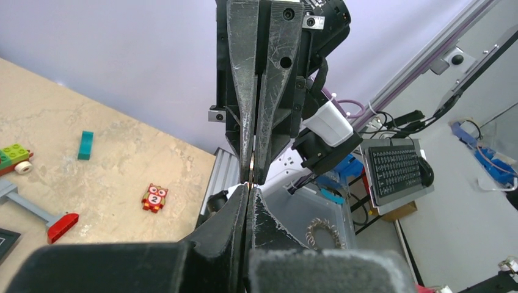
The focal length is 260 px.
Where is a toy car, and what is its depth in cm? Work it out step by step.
Location: (15, 155)
Edges: (16, 143), (16, 171)
Size in pixels = 171 - 143 = 28 px
Physical size ≈ 5.9 cm
Distance from the camera = focal length × physical size / size in pixels = 260 × 5.9 / 28 = 54.8 cm
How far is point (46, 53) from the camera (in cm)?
73.5
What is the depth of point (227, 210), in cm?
10.6
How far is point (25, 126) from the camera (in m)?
0.633
